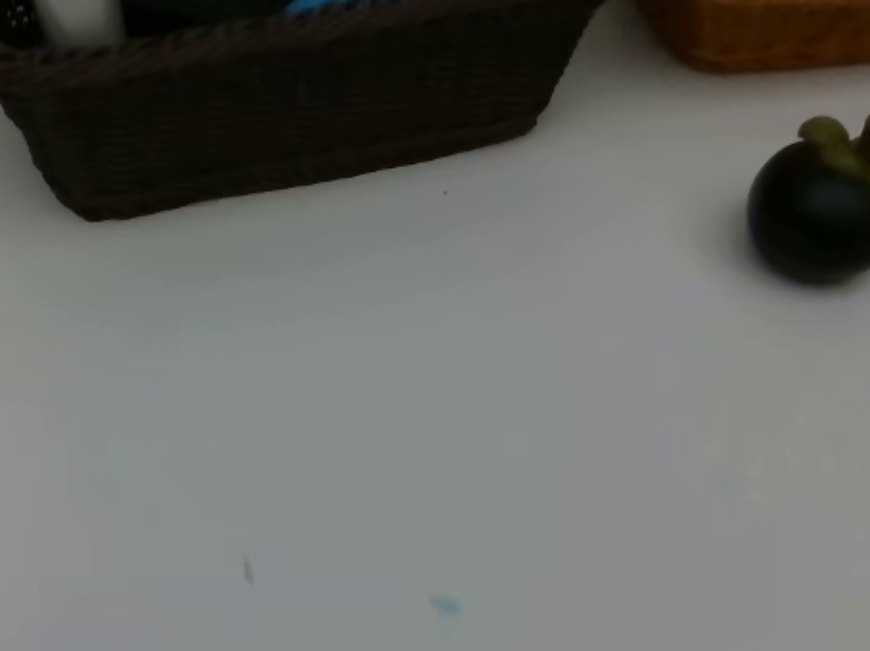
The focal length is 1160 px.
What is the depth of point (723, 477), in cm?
44.4
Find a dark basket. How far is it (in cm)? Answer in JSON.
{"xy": [284, 119], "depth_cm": 49.3}
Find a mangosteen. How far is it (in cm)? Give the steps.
Location: (821, 205)
Edges: (822, 115), (822, 284)
Apparent span = 284 - 115 = 169 px
Actual span ≈ 6.9 cm
Depth = focal length * actual span / apparent span = 1160 * 6.9 / 169 = 47.4 cm
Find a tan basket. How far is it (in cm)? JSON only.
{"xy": [773, 12], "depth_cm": 53.7}
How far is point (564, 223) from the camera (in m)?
0.527
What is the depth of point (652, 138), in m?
0.562
